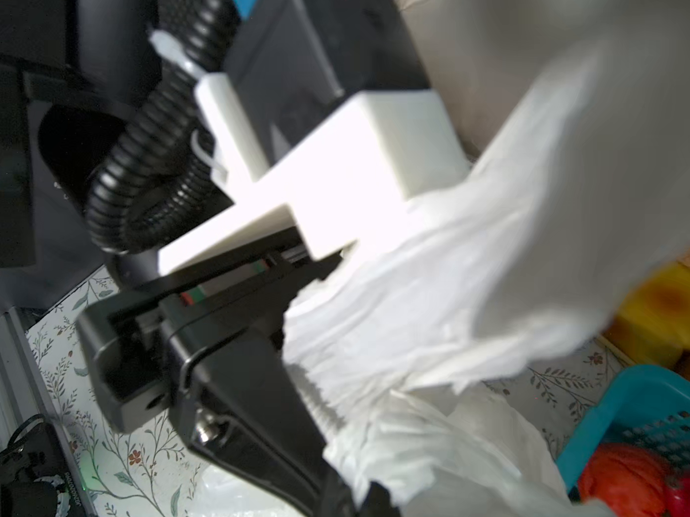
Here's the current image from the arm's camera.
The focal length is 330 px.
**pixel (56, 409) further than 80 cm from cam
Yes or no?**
no

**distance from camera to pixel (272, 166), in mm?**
68 mm, roughly.

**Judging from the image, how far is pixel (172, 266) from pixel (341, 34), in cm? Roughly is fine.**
That's roughly 9 cm.

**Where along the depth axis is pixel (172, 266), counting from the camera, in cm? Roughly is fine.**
The camera is 11 cm from pixel (172, 266).

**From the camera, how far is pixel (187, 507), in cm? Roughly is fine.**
Roughly 37 cm.

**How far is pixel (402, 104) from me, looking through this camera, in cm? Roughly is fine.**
Somewhere near 5 cm.

